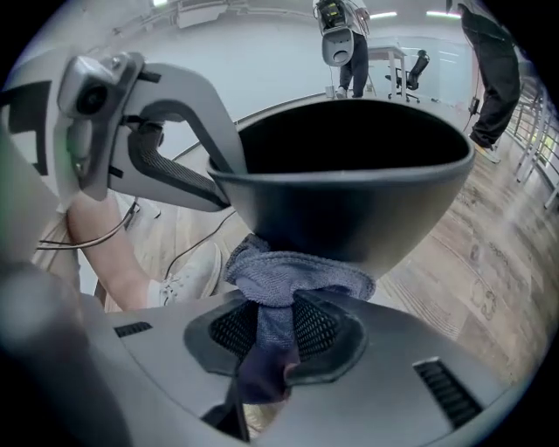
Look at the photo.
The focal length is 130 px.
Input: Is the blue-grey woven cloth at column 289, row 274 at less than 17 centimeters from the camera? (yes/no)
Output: Yes.
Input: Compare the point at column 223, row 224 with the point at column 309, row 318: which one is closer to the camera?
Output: Checking the point at column 223, row 224 against the point at column 309, row 318, the one with less depth is the point at column 309, row 318.
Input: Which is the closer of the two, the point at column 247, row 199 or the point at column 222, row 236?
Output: Looking at the point at column 247, row 199 and the point at column 222, row 236, the camera sits closer to the point at column 247, row 199.
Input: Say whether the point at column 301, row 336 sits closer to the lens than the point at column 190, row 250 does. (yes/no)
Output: Yes.
